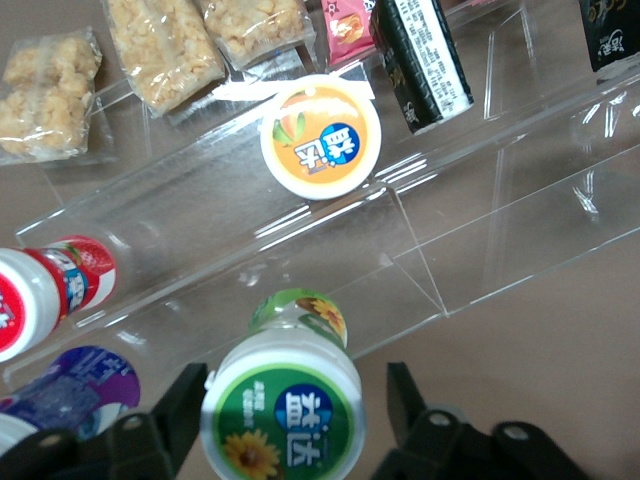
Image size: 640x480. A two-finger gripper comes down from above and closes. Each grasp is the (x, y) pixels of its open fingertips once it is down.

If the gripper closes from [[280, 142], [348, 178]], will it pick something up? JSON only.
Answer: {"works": false, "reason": "too_narrow"}

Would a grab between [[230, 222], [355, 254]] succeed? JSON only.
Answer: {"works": false, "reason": "misses"}

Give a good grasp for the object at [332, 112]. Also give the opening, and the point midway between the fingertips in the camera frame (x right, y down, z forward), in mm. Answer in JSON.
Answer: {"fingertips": [[247, 146], [393, 144]], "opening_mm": 76, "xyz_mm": [-2, -49, 200]}

